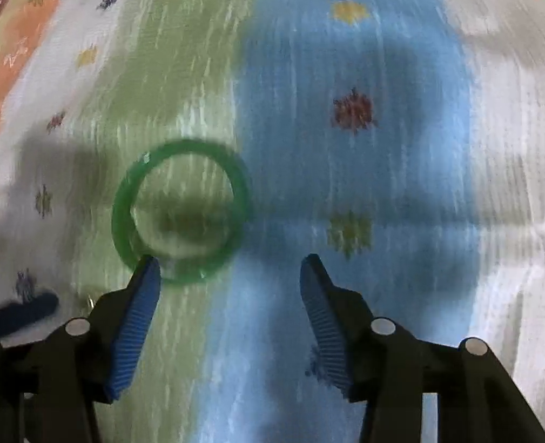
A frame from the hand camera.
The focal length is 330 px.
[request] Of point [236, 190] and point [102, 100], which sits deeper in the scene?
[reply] point [102, 100]
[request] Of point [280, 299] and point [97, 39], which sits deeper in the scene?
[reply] point [97, 39]
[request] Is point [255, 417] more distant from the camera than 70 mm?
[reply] yes
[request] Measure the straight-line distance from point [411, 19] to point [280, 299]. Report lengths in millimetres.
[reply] 160
